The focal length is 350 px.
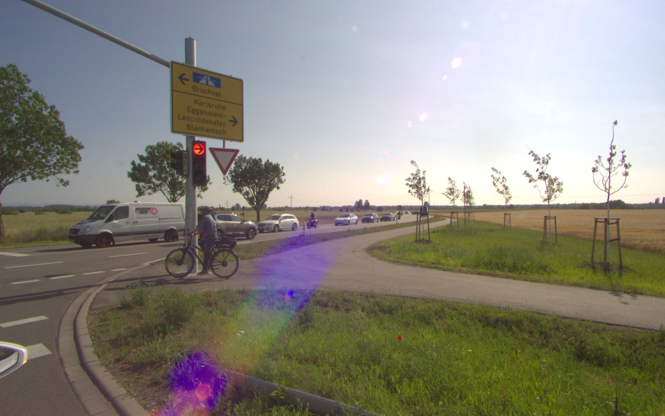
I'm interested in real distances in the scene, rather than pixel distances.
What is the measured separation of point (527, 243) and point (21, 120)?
37638 mm

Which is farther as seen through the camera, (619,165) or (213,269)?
(619,165)

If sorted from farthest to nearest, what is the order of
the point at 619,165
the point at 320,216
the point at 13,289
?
the point at 320,216, the point at 619,165, the point at 13,289

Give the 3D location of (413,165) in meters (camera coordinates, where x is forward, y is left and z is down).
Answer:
(21.50, -5.02, -2.55)

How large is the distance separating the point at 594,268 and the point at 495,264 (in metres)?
3.87

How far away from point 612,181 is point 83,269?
1756 cm

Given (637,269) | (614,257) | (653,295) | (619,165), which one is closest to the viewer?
(653,295)

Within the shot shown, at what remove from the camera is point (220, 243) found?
29.0 ft

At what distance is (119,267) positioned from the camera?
994 centimetres

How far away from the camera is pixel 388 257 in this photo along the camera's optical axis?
46.6 feet

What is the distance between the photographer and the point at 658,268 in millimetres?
11724

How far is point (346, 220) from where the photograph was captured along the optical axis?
43.1 meters

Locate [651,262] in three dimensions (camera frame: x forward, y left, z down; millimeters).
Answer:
(13573, -12611, 2079)

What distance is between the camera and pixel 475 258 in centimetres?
1278

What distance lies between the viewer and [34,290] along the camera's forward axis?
698cm

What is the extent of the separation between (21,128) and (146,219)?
16.0 m

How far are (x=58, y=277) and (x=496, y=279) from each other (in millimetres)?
11381

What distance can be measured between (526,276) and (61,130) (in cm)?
3532

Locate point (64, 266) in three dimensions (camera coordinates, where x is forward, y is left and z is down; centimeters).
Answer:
(1047, 813, 169)

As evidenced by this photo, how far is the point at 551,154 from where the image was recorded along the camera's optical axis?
21.2 meters

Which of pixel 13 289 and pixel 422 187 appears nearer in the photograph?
pixel 13 289

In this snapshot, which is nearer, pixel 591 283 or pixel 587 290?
pixel 587 290

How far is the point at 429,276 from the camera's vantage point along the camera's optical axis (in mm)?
9901
